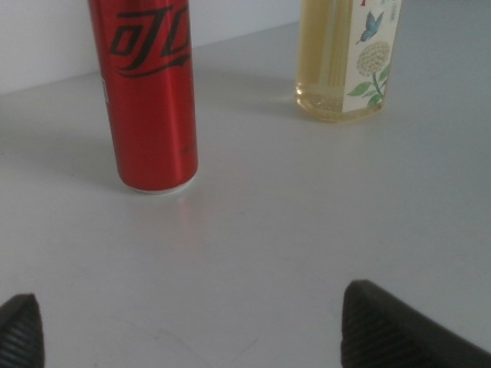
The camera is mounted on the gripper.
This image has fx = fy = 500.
To face the red cola can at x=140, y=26 head-on, the hand should translate 0.023 meters to the left and 0.062 meters up.
The up/down offset of the bottle at x=347, y=26 from the tool axis, in the gripper frame, is 0.059 meters up.
Only counting the approach direction, the red cola can is forward of the fingertip plane by 0.169 meters.
